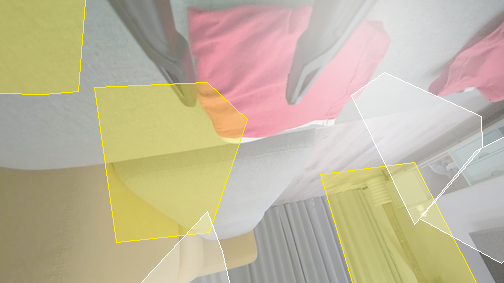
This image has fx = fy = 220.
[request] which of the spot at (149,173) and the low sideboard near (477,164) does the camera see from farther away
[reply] low sideboard near (477,164)
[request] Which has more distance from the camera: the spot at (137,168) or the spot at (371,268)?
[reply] spot at (371,268)
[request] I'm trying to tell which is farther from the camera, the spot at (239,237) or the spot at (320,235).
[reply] spot at (320,235)
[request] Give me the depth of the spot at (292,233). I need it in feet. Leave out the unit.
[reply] 11.4
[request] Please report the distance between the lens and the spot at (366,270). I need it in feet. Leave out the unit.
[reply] 11.0
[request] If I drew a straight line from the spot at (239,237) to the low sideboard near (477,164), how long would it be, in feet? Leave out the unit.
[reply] 7.7
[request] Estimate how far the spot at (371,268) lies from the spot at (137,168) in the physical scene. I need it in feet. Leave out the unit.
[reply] 12.7
